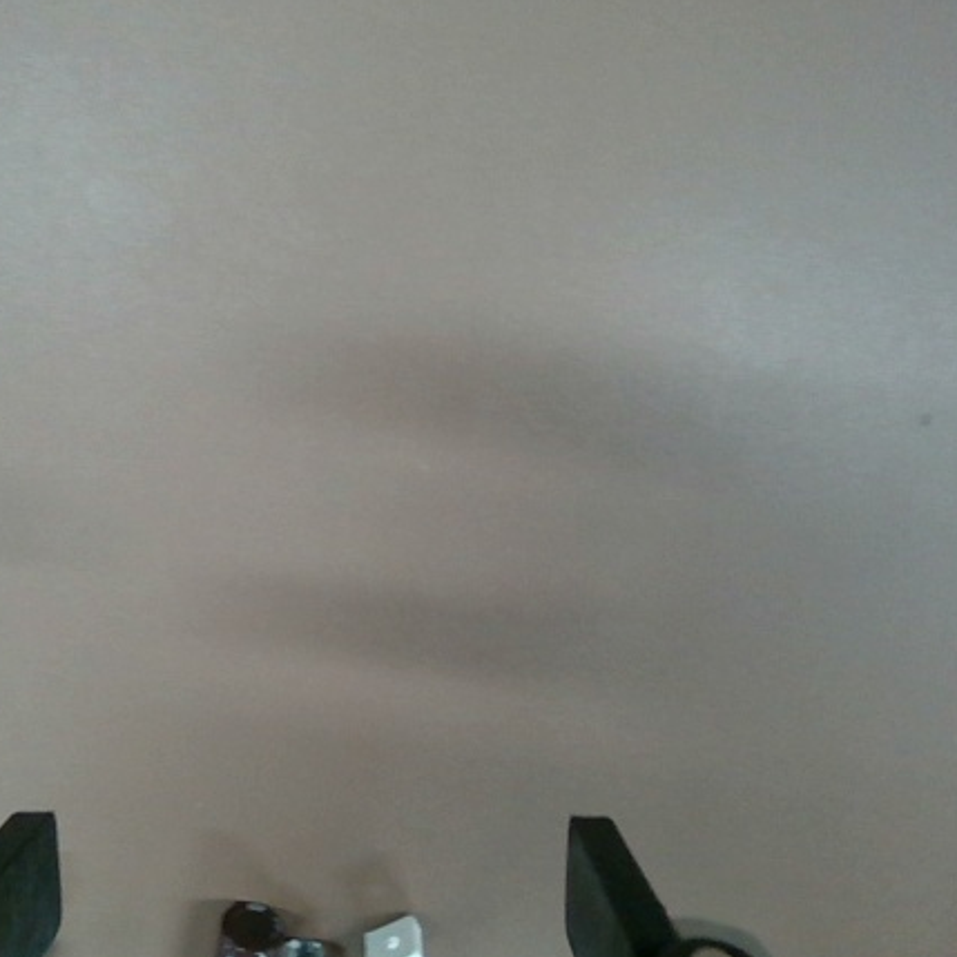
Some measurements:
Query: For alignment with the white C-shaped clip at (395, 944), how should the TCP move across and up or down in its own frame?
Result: 2.3 cm right, then 13.8 cm down
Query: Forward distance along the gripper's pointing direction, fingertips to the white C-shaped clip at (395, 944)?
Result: 20.6 cm
